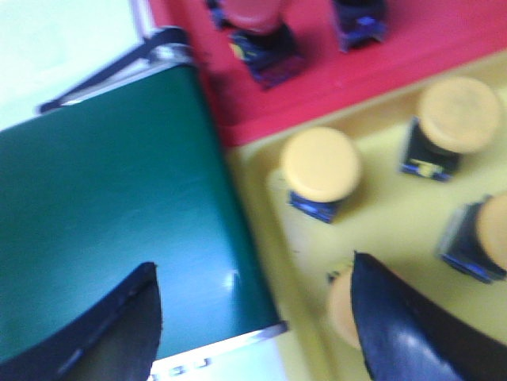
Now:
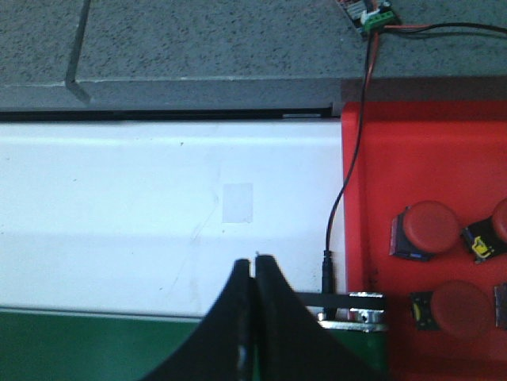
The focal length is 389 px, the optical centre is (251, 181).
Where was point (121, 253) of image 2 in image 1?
out of view
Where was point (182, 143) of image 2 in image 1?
out of view
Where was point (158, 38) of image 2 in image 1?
out of view
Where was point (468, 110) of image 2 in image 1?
out of view
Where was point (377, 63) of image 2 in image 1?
out of view
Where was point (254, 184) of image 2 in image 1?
[67, 23]
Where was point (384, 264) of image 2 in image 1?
[218, 43]
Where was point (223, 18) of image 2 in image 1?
out of view
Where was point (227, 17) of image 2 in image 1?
out of view
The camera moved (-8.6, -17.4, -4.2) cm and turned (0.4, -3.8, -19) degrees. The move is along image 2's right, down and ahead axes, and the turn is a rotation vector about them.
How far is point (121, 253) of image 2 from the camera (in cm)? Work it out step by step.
Same point in image 1: out of view, so can't triangulate
Estimated depth ≈ 38.2 cm
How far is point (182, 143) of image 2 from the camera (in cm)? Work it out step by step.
Same point in image 1: out of view, so can't triangulate
Estimated depth ≈ 41.0 cm
